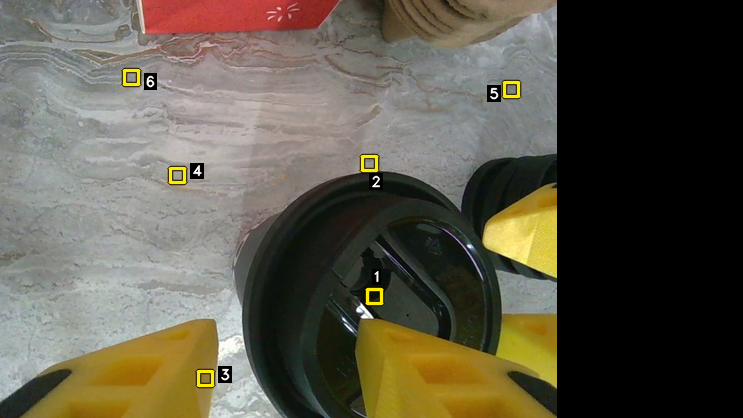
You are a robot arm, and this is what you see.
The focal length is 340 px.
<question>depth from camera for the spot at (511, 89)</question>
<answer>around 279 millimetres</answer>
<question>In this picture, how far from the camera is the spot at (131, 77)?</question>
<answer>around 189 millimetres</answer>
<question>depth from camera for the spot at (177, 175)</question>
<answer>around 196 millimetres</answer>
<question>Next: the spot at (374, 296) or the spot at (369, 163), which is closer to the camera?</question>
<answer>the spot at (374, 296)</answer>
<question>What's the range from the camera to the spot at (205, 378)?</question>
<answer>around 82 millimetres</answer>
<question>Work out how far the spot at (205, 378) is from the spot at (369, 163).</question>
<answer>around 187 millimetres</answer>
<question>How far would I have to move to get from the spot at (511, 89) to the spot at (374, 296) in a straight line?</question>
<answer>around 274 millimetres</answer>
